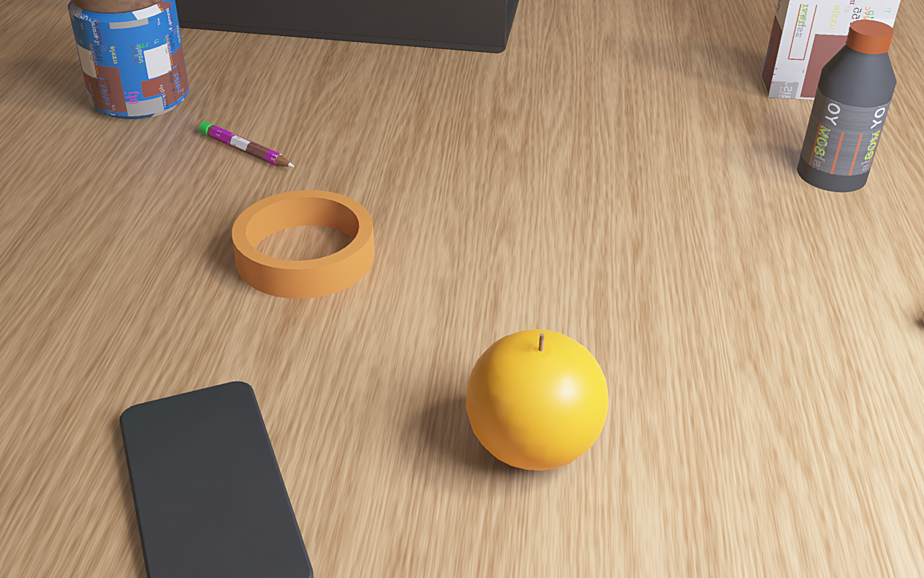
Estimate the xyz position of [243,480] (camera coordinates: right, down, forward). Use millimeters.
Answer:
(-114, 100, 535)

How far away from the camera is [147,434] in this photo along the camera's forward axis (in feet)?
1.837

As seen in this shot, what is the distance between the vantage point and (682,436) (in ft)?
1.892

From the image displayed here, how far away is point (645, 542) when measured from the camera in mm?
518

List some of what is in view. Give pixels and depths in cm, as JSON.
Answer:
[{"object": "bottle", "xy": [850, 110], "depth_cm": 74.3}]

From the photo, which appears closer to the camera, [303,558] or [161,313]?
[303,558]

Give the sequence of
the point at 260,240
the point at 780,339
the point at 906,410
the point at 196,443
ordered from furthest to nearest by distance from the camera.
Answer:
the point at 260,240 → the point at 780,339 → the point at 906,410 → the point at 196,443

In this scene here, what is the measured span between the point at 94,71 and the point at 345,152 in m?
0.215

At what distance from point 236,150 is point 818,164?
17.85 inches

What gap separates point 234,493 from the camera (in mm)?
528

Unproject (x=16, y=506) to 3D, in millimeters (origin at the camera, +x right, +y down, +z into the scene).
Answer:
(-231, 112, 530)

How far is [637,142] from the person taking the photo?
839 millimetres

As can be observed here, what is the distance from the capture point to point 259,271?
0.664 metres

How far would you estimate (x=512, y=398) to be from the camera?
0.514 meters

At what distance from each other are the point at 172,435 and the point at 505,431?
185mm

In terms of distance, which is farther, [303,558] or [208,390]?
[208,390]

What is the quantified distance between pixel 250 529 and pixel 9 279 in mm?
289

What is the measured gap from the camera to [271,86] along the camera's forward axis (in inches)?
35.72
